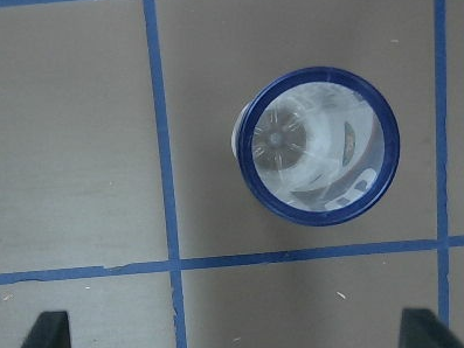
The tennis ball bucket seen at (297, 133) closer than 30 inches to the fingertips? Yes
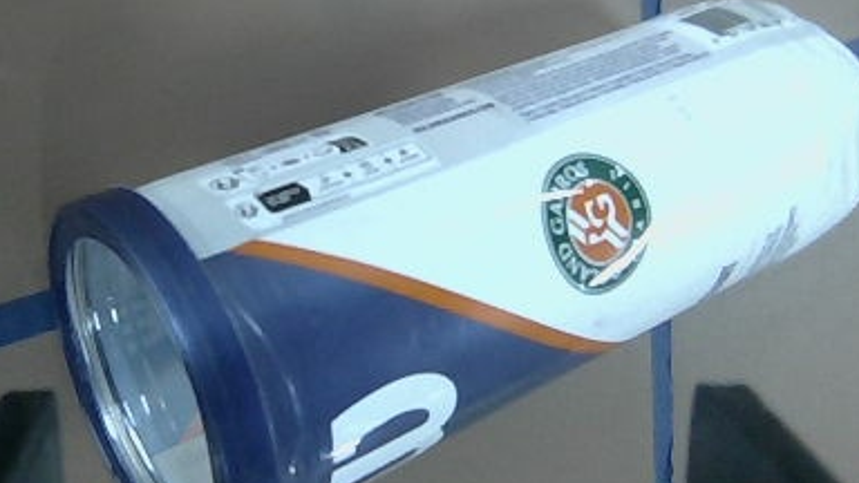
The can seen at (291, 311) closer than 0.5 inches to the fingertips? No
